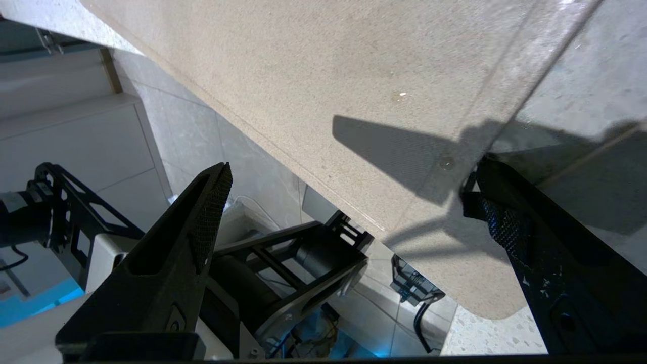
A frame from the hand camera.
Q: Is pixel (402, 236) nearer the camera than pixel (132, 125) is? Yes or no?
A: Yes
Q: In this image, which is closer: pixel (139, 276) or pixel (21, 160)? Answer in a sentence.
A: Pixel (139, 276) is nearer.
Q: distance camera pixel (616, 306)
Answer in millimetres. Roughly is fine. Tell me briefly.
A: Approximately 62 mm.
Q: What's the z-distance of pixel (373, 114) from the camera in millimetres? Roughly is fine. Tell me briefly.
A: Maybe 136 mm.
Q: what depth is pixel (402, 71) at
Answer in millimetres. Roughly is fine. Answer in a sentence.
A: Its depth is about 121 mm.
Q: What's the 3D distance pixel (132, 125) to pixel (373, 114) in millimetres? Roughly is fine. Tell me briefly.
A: Straight line: 2617 mm.
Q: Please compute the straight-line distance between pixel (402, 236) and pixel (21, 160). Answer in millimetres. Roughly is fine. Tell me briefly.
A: About 2597 mm apart.
